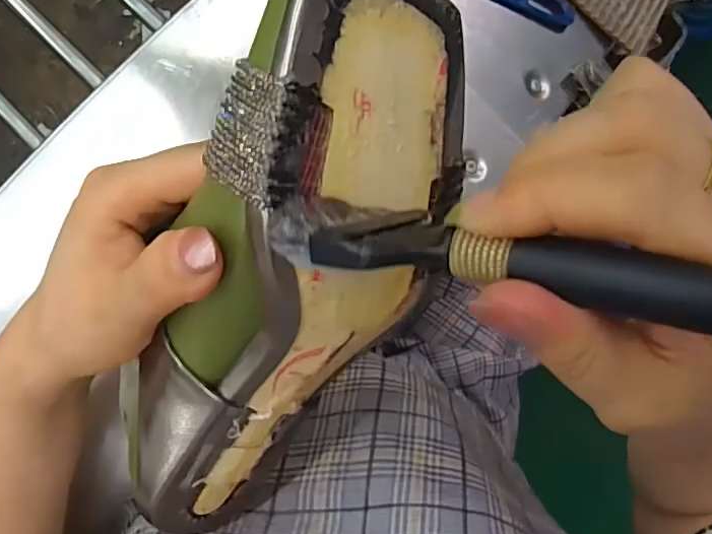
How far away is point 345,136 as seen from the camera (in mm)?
164

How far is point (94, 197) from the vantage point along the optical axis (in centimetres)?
20.6

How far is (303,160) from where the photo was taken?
15.7 cm

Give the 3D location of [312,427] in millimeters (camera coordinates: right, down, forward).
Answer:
(-20, 79, 303)

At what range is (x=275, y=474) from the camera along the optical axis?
11.05 inches

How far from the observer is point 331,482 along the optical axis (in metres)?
0.272

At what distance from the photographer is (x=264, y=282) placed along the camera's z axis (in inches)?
6.78

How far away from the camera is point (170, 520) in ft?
0.754

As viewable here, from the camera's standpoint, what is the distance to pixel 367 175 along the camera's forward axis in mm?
171

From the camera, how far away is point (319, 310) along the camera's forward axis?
0.182 metres

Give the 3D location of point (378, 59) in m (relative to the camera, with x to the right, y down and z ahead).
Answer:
(0.008, -0.056, 0.166)
